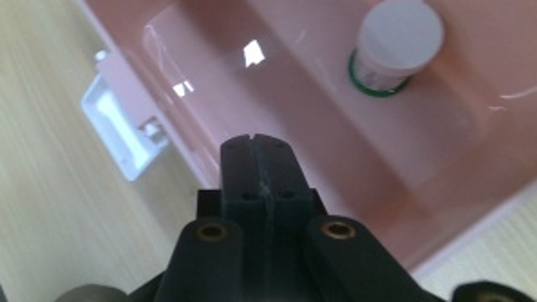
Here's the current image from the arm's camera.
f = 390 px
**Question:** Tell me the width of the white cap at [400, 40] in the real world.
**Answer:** 38 mm

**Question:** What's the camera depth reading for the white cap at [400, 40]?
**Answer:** 201 mm

